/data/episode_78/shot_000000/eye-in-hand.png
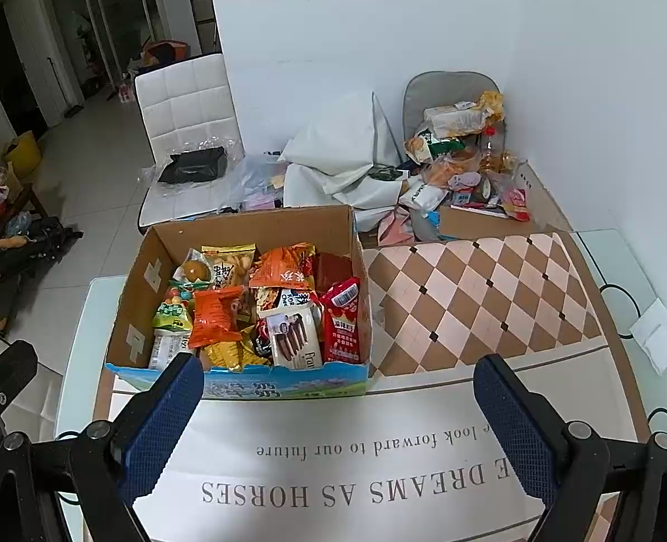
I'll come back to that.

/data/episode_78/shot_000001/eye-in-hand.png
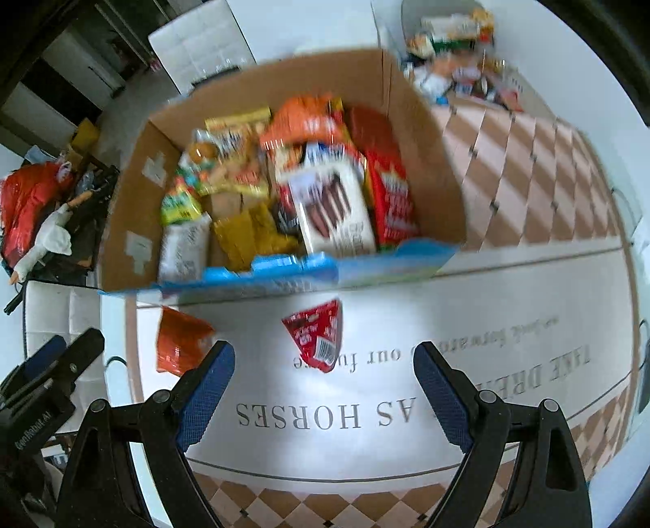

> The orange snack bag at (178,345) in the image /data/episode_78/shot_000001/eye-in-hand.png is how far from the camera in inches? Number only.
9.5
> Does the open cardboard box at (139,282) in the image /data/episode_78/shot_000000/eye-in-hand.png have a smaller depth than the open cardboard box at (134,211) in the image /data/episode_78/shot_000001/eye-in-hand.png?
No.
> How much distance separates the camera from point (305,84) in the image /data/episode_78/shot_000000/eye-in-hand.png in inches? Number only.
41.1
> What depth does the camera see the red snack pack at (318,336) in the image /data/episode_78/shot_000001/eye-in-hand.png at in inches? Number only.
9.2
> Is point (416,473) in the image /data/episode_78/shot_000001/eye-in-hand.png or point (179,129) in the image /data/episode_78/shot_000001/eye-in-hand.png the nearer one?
point (416,473) in the image /data/episode_78/shot_000001/eye-in-hand.png
